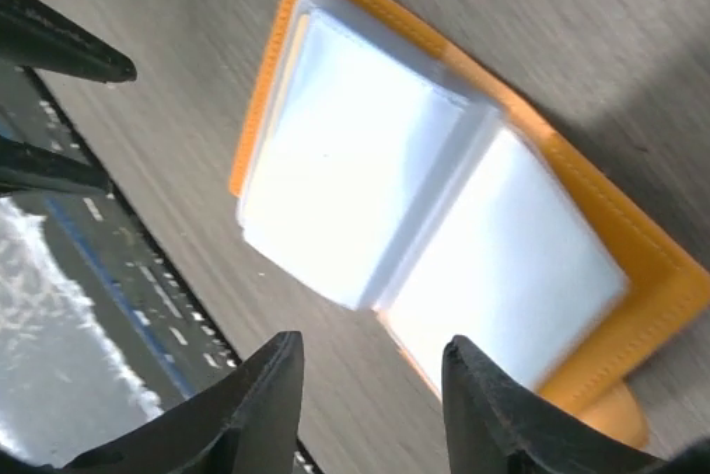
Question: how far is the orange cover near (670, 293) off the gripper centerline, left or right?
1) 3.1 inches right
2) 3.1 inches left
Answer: 1

